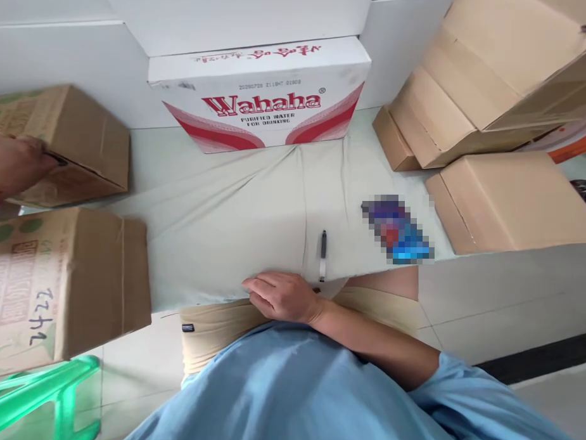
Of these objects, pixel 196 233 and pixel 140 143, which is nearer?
pixel 196 233

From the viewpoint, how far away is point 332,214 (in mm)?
400

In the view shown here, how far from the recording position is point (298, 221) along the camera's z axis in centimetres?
39.7

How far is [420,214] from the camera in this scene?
1.261ft

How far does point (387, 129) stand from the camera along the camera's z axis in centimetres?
43.1

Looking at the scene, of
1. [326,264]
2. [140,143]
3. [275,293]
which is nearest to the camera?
[275,293]

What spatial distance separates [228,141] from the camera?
43.8 centimetres

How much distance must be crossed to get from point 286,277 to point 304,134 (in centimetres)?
39.5

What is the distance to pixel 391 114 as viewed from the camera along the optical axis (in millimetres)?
412

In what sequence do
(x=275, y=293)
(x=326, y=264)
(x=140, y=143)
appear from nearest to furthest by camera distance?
(x=275, y=293)
(x=326, y=264)
(x=140, y=143)

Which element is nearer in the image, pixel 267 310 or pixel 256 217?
pixel 267 310

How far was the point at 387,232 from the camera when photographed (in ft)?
1.314

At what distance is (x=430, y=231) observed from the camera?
0.381 m

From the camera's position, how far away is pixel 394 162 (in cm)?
42.6

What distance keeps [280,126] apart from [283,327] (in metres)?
0.507

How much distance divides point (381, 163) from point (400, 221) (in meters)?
0.180

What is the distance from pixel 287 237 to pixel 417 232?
25.4 cm

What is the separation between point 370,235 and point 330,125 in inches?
12.66

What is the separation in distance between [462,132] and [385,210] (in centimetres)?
19.4

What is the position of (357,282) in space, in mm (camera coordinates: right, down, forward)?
(160, 203, 491)

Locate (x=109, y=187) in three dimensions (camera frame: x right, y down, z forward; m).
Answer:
(-0.332, -0.077, 0.370)

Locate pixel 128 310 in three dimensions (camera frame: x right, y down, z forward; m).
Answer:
(-0.238, 0.172, 0.299)
